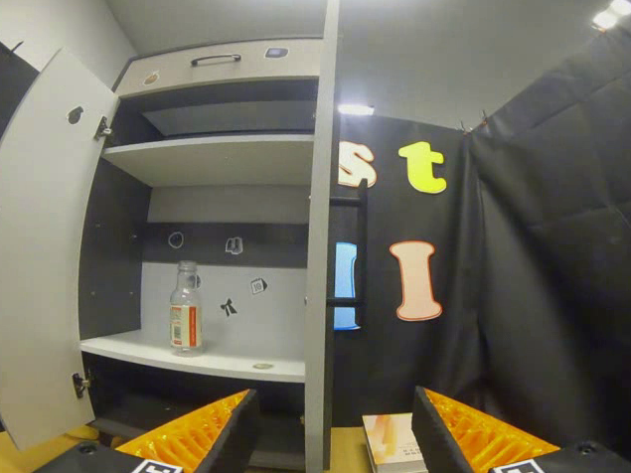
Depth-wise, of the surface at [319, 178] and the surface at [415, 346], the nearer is the surface at [319, 178].
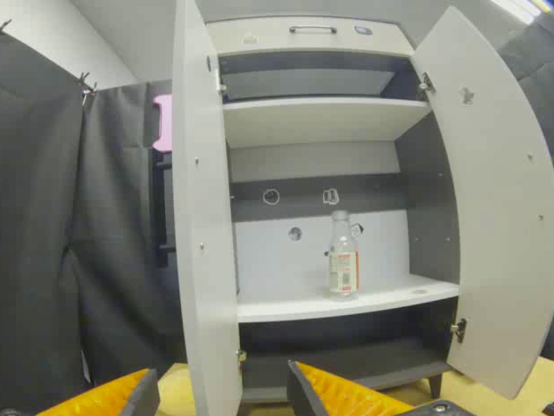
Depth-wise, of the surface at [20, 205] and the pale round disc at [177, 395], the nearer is the pale round disc at [177, 395].
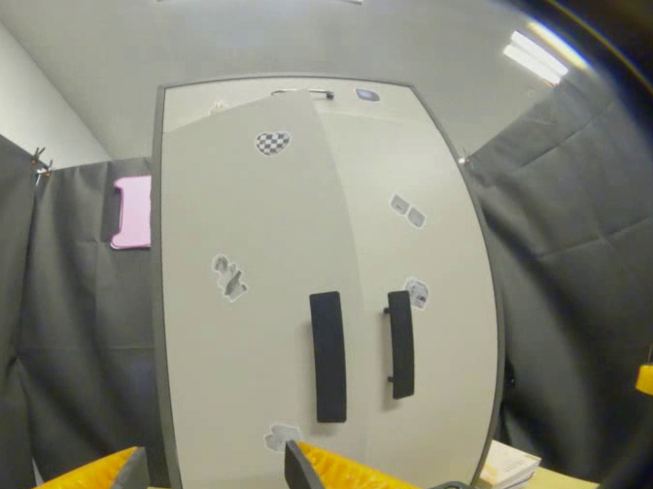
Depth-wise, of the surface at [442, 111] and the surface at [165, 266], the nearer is the surface at [165, 266].
